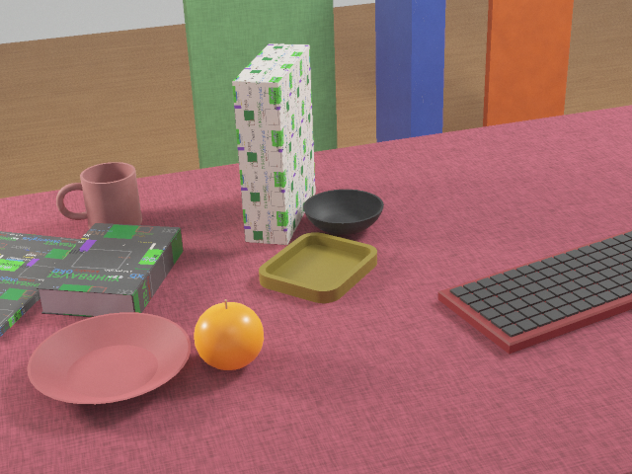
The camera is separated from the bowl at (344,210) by 129 cm.
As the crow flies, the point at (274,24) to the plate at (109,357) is 155 cm.
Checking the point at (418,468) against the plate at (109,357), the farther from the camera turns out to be the plate at (109,357).
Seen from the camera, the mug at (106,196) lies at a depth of 124 cm.
